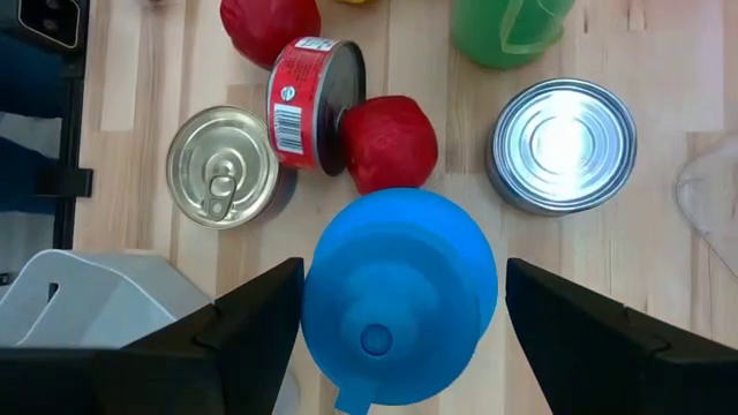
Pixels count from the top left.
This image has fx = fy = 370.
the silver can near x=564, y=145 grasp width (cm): 8.3
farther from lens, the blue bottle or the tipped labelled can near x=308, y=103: tipped labelled can
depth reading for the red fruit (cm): 21.0
